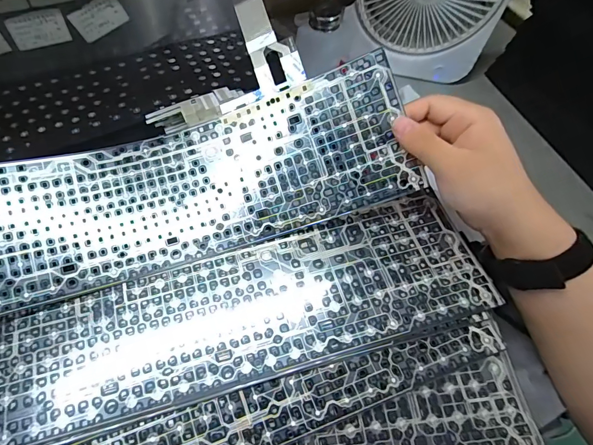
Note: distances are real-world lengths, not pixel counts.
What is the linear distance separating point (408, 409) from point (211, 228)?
20.5 cm

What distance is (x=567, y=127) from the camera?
50.2cm

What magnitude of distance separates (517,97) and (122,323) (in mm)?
578

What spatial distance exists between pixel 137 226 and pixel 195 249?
54mm

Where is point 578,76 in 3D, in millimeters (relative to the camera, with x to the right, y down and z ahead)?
(315, -165, 463)

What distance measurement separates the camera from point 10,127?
38.5cm

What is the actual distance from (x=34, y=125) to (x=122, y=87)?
111 millimetres

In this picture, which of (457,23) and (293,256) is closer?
(293,256)

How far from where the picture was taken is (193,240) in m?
0.31

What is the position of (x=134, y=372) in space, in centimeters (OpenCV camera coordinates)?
(-12.0, 11.1, 26.3)

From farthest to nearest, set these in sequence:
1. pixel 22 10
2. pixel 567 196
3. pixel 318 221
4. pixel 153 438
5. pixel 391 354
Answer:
pixel 567 196, pixel 22 10, pixel 318 221, pixel 391 354, pixel 153 438

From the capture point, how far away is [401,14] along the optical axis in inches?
20.33

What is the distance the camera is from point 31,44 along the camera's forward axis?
1.316 ft

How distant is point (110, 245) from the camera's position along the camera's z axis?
0.30 meters

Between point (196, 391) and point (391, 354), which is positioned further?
point (391, 354)

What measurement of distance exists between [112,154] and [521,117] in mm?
540

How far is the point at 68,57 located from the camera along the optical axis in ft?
1.47

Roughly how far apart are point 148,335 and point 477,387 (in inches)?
9.90

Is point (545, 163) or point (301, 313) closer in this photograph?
point (301, 313)

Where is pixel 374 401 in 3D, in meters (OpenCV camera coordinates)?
(0.054, 0.128, 0.276)

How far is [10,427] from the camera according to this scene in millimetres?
235

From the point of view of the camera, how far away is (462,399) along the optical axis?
292mm

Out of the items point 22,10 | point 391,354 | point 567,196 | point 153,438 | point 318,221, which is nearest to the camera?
point 153,438
